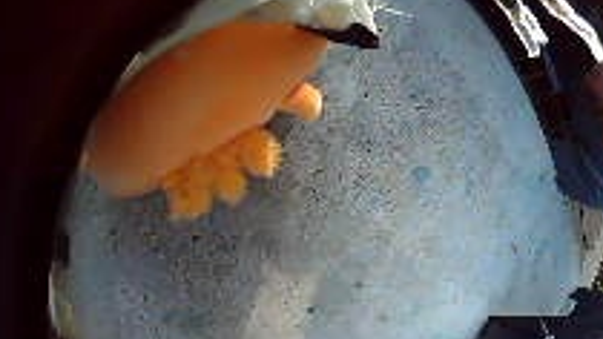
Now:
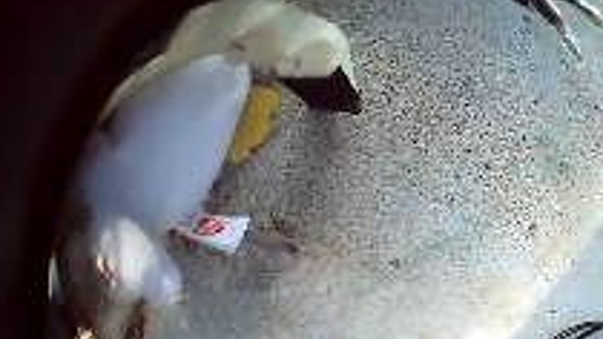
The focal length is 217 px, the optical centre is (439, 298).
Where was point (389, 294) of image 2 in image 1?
out of view
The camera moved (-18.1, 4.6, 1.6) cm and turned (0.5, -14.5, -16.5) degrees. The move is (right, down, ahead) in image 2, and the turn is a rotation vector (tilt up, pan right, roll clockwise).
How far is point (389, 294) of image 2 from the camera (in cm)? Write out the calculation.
Same point in image 1: out of view, so can't triangulate
Depth: about 10.7 cm
